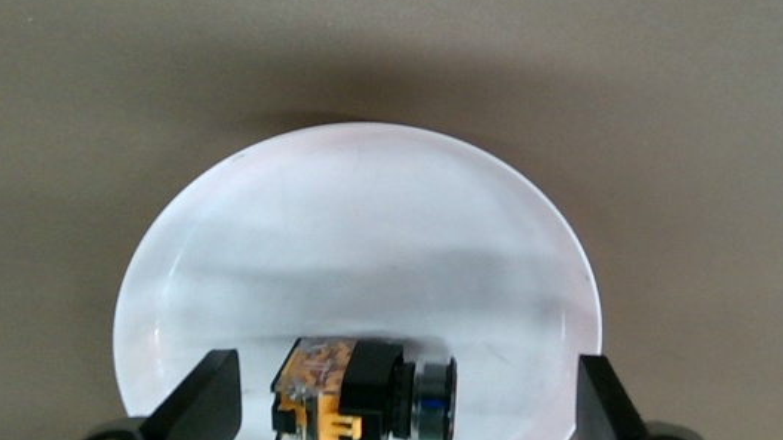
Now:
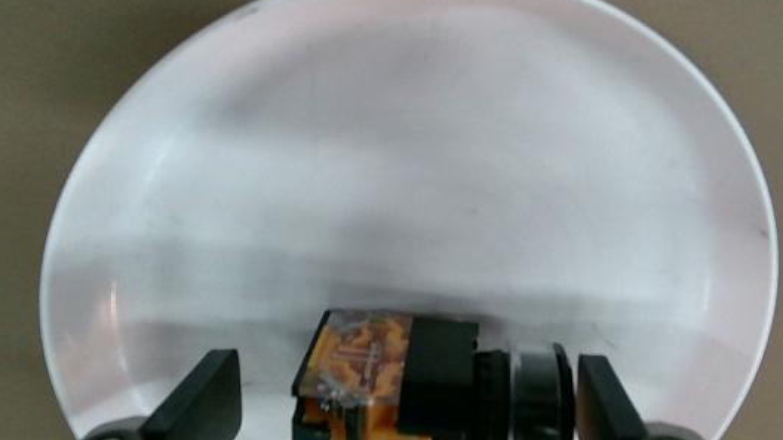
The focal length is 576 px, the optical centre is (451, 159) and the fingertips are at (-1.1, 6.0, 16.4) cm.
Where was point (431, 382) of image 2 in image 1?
[361, 383]
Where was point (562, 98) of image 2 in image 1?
[450, 193]
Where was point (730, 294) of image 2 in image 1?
[575, 319]
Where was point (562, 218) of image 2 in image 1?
[457, 270]
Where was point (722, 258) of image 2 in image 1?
[566, 296]
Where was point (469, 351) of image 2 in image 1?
[390, 363]
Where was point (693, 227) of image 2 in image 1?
[546, 274]
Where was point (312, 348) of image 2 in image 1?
[285, 362]
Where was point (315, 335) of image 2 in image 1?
[288, 354]
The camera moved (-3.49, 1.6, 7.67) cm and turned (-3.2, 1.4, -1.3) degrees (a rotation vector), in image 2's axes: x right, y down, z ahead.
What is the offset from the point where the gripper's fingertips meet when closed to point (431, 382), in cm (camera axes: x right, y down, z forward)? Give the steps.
In image 1: (361, 383)
Lens distortion: small
Without the rotation = (361, 383) rotated by (3.2, -1.4, 1.3) degrees = (344, 345)
Disparity in x = 344 - 431 = -87 px
Pixels from centre = 344 - 451 = -107 px
Depth = (focal length * move right - pixels from centre * move ahead) / disparity = (576 * (-3.49) - (-107) * 7.67) / (-87) = (-2010.24 - (-820.69)) / (-87) = -1189.55 / (-87) = 13.7 cm
Right of the camera = (x - centre x) * depth / focal length = (431 - 451) * 13.7 / 576 = -0.5 cm
Down from the camera = (y - centre y) * depth / focal length = (382 - 159) * 13.7 / 576 = 5.3 cm
Offset = (right, down, depth) - fingertips = (-0.5, 5.3, 13.7) - (-1.1, 6.0, 16.4) = (0.6, -0.7, -2.7) cm
Between the fingers? maybe
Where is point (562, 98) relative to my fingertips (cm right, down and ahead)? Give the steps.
In image 1: (450, 193)
Lens distortion: small
Without the rotation = (450, 193) rotated by (3.2, -1.4, 1.3) degrees = (436, 161)
Disparity in x = 436 - 562 = -126 px
Pixels from centre = 436 - 451 = -15 px
Depth = (focal length * move right - pixels from centre * move ahead) / disparity = (576 * (-3.49) - (-15) * 7.67) / (-126) = (-2010.24 - (-115.05)) / (-126) = -1895.19 / (-126) = 15.0 cm
Right of the camera = (x - centre x) * depth / focal length = (562 - 451) * 15.0 / 576 = 2.9 cm
Down from the camera = (y - centre y) * depth / focal length = (98 - 159) * 15.0 / 576 = -1.6 cm
Offset = (right, down, depth) - fingertips = (2.9, -1.6, 15.0) - (-1.1, 6.0, 16.4) = (4.0, -7.6, -1.4) cm
Between the fingers? no
